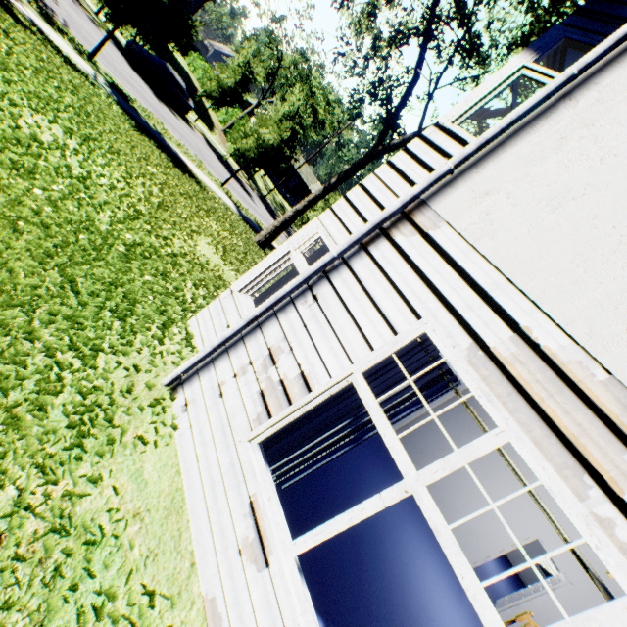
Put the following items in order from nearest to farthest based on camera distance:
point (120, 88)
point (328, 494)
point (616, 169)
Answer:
1. point (616, 169)
2. point (328, 494)
3. point (120, 88)

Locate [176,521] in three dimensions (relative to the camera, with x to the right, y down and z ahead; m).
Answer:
(-1.24, 1.88, 2.83)

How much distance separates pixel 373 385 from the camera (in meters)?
2.91

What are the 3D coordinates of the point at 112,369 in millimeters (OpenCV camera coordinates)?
(-2038, 570, 3174)

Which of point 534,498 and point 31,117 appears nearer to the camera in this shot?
point 534,498

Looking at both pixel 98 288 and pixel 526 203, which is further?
pixel 98 288

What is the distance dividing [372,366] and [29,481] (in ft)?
8.35

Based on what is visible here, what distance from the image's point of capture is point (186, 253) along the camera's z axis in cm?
699

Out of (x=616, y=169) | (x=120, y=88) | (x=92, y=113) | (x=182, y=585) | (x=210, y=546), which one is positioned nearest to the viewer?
(x=616, y=169)

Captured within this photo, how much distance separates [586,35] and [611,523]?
4691 mm

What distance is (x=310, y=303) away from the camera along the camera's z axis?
3203 millimetres

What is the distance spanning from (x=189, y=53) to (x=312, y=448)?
68187 millimetres

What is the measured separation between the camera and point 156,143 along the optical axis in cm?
1366

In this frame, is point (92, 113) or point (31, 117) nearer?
point (31, 117)

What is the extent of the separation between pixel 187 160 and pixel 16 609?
743 inches

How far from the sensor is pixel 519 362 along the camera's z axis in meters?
2.18

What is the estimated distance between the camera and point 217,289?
684cm

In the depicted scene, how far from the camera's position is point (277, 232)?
54.1 feet

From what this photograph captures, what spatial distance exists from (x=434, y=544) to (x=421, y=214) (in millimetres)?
9015

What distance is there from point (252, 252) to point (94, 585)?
12080mm

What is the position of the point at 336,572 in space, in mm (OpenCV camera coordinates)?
(313, 3519, 4258)

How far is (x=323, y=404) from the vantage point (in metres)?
3.10

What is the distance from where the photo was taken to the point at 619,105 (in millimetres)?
2471
